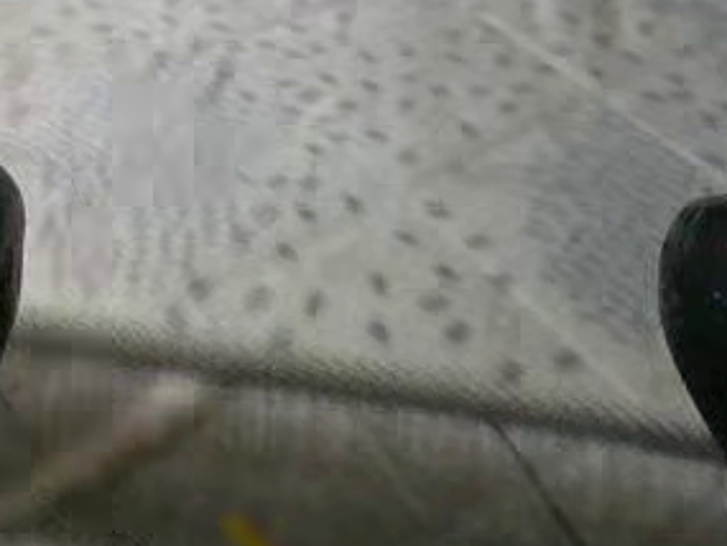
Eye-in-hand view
Input: Where along the depth axis is the point at (x=381, y=297), counting from the camera? [cm]
Output: 30.7 centimetres
Input: Where along the depth axis is the point at (x=516, y=248), counting from the camera? [cm]
Output: 32.7 centimetres
Input: Where along the depth axis is the point at (x=281, y=542), counting from the camera? [cm]
Output: 29.5 centimetres
